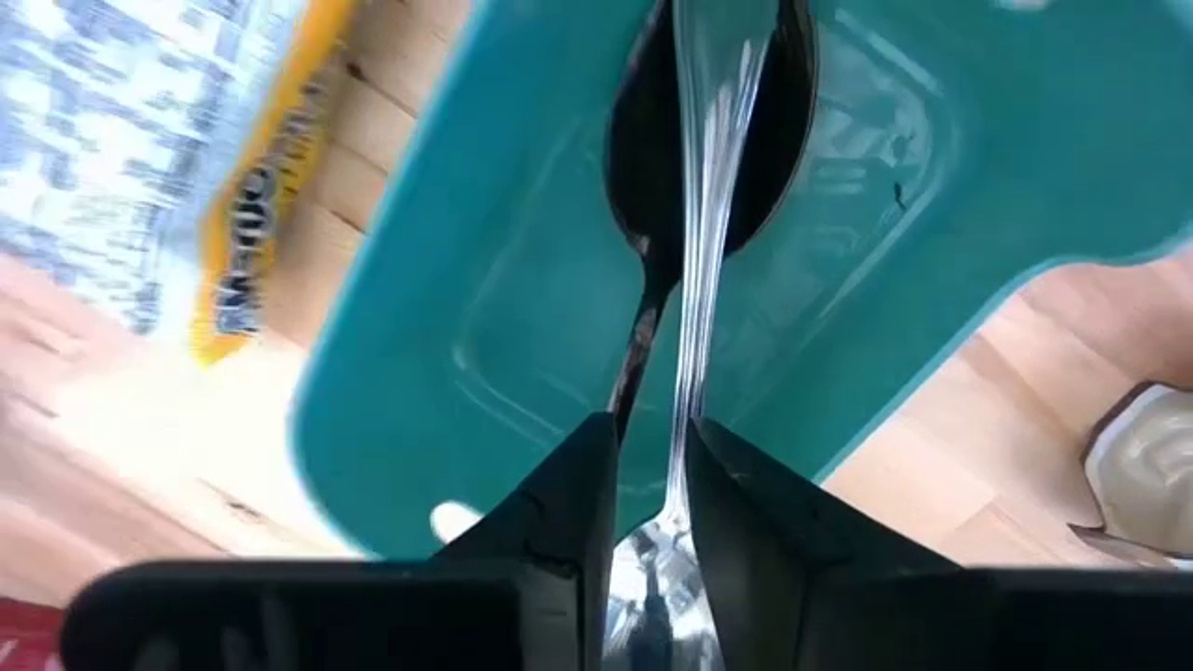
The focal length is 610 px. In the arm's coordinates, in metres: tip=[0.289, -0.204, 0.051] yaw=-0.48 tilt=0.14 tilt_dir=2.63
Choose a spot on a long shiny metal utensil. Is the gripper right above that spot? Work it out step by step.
Long shiny metal utensil: pixel (664, 640)
Spot straight below the gripper: (667, 330)
Error right in the image ≈ 0.004 m
Error up in the image ≈ -0.044 m
Image right, in the arm's axes = (cos(yaw), sin(yaw)) = (cos(-0.48), sin(-0.48)) = (0.887, -0.462)
Image up, in the arm's axes = (-sin(yaw), cos(yaw)) = (0.462, 0.887)
Move = error right * image right + error up * image up = 0.004 * (0.887, -0.462) + (-0.044) * (0.462, 0.887) = (-0.017, -0.041) m
New position = tip + move = (0.289, -0.204) + (-0.017, -0.041) = (0.272, -0.245) m
Distance to move = sqrt((-0.017)^2 + (-0.041)^2) = 0.044 m
Lined up (within 0.02 m)? 0.044 >= 0.02, so no
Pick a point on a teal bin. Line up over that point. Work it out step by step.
Teal bin: pixel (996, 166)
Spot straight below the gripper: (667, 330)
Error right in the image ≈ 0.066 m
Error up in the image ≈ 0.046 m
Image right, in the arm's axes = (cos(yaw), sin(yaw)) = (cos(-0.48), sin(-0.48)) = (0.887, -0.462)
Image up, in the arm's axes = (-sin(yaw), cos(yaw)) = (0.462, 0.887)
Move = error right * image right + error up * image up = 0.066 * (0.887, -0.462) + 0.046 * (0.462, 0.887) = (0.080, 0.010) m
New position = tip + move = (0.289, -0.204) + (0.080, 0.010) = (0.369, -0.194) m
Distance to move = sqrt(0.080^2 + 0.010^2) = 0.081 m
Lined up already (within 0.02 m)? 0.081 >= 0.02, so no
